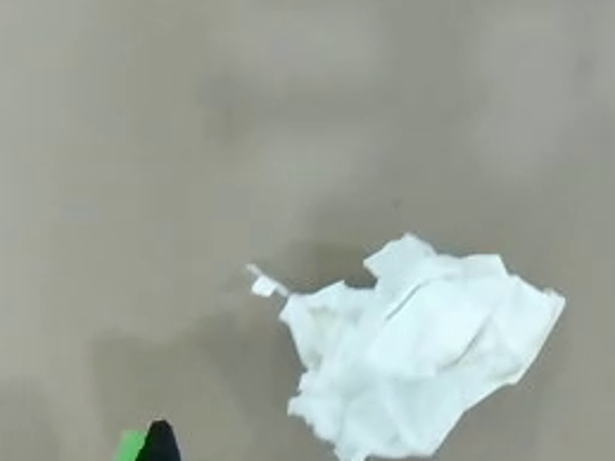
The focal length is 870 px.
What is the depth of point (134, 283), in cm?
18.8
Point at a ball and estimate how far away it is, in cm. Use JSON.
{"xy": [421, 348], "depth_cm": 16.2}
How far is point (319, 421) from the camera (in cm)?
17.1
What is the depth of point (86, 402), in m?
0.192
